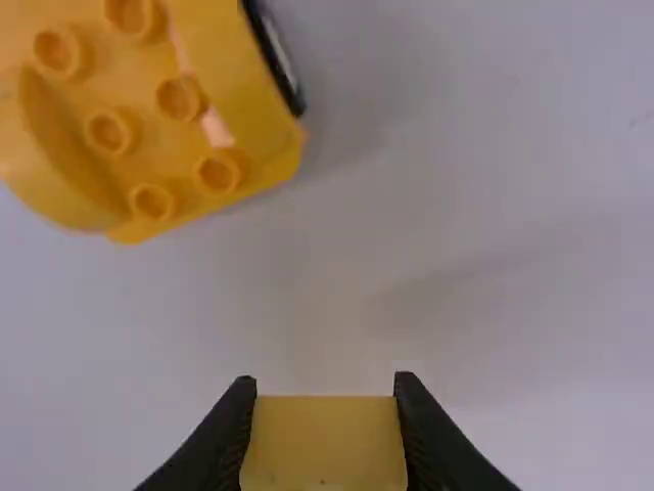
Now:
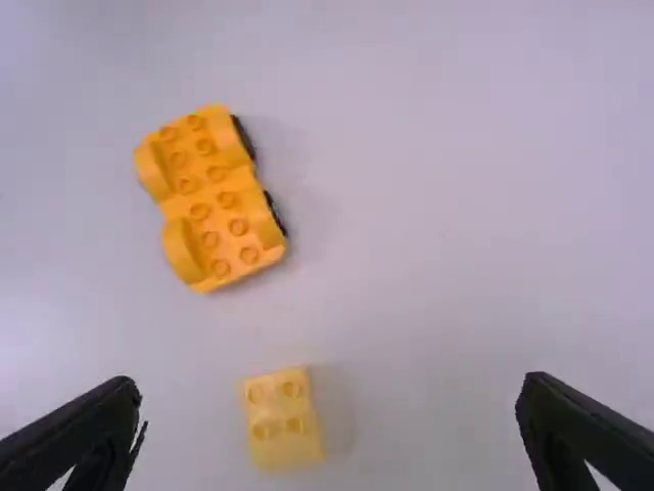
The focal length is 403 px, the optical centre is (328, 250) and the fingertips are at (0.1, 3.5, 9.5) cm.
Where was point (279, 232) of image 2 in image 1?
[286, 114]
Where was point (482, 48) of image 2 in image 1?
out of view
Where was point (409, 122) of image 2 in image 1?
out of view
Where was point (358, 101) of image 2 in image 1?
out of view
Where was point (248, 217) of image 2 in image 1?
[203, 80]
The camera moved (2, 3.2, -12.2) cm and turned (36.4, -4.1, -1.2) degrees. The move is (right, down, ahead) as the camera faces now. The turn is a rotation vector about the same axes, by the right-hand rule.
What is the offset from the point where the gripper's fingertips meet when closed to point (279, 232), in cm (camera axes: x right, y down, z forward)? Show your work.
In image 1: (286, 114)
Lens distortion: small
Without the rotation = (286, 114) rotated by (-36.4, 4.1, 1.2) degrees = (316, 379)
Disparity in y = 379 − 232 = 147 px
Pixels from centre = 379 − 250 = 129 px
Depth = (focal length × move down − pixels from centre × move ahead) ÷ disparity = (403 × 3.2 − 129 × (-12.2)) ÷ 147 = (1289.6 − (-1573.8)) ÷ 147 = 2863.4 ÷ 147 = 19.5 cm
Right of the camera = (x − centre x) × depth ÷ focal length = (279 − 328) × 19.5 ÷ 403 = -2.4 cm
Down from the camera = (y − centre y) × depth ÷ focal length = (232 − 250) × 19.5 ÷ 403 = -0.9 cm
Offset = (right, down, depth) − fingertips = (-2.4, -0.9, 19.5) − (0.1, 3.5, 9.5) = (-2.5, -4.4, 10.0) cm
Would closing now pinch that exact spot? no
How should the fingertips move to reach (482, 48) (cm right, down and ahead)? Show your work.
In image 1: out of view, so can't triangulate
Depth ≈ 23.6 cm
Right of the camera ≈ 9.2 cm
Down from the camera ≈ -12.0 cm
Offset = (right, down, depth) − fingertips = (9.2, -12.0, 23.6) − (0.1, 3.5, 9.5) = (9.1, -15.5, 14.1) cm
Would closing now pinch that exact spot? no
